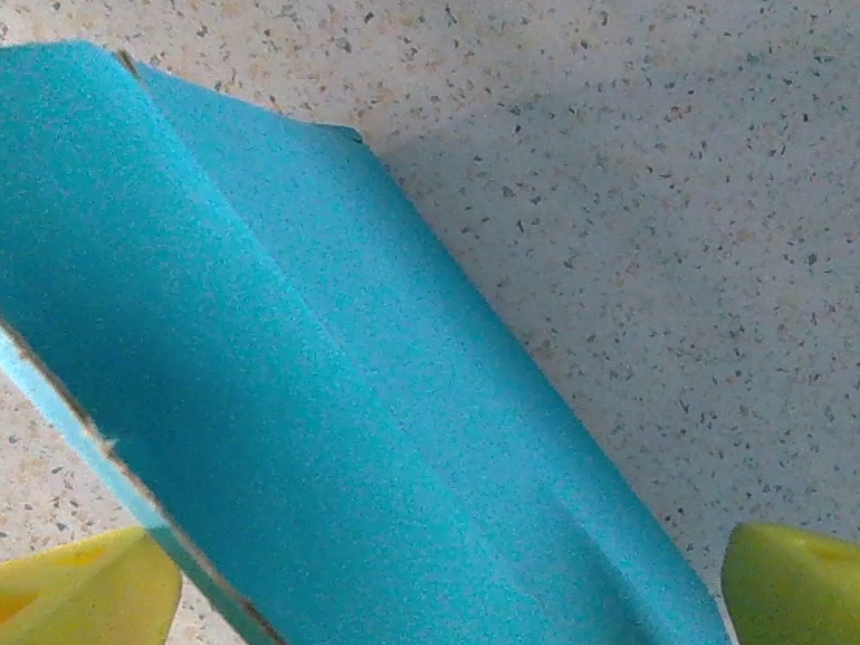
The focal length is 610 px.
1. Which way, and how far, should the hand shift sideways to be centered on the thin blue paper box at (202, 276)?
left 2.6 centimetres
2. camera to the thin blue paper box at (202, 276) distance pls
6.4 centimetres
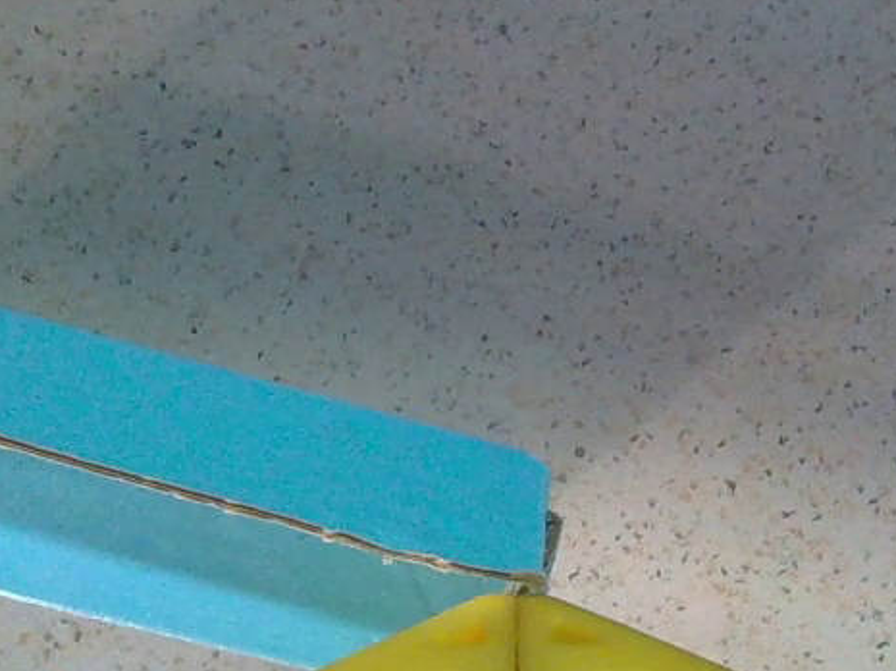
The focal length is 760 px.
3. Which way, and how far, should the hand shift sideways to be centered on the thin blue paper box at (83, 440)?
left 5.9 centimetres
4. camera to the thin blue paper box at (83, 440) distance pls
10.2 centimetres
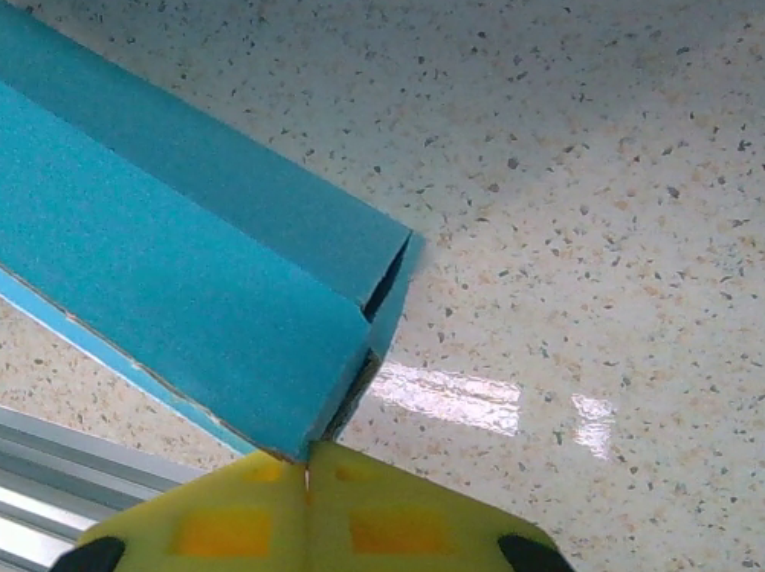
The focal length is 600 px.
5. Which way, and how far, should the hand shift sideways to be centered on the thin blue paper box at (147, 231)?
left 2.5 centimetres
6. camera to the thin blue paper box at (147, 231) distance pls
9.2 centimetres
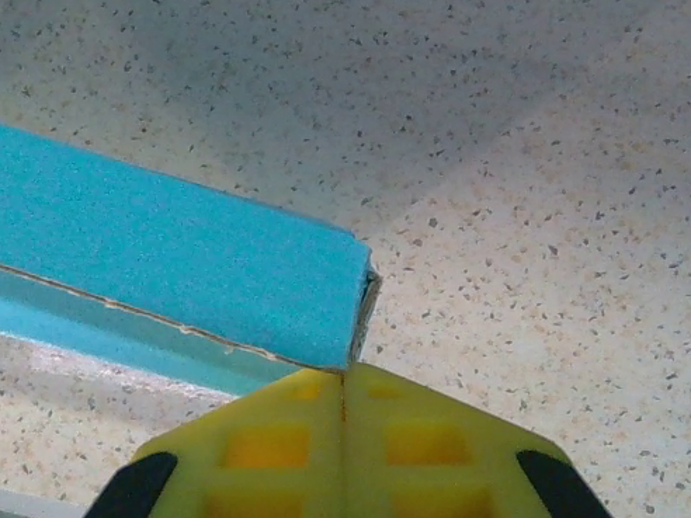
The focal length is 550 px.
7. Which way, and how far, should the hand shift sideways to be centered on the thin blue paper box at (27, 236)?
left 5.6 centimetres
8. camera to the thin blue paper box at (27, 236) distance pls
9.7 centimetres
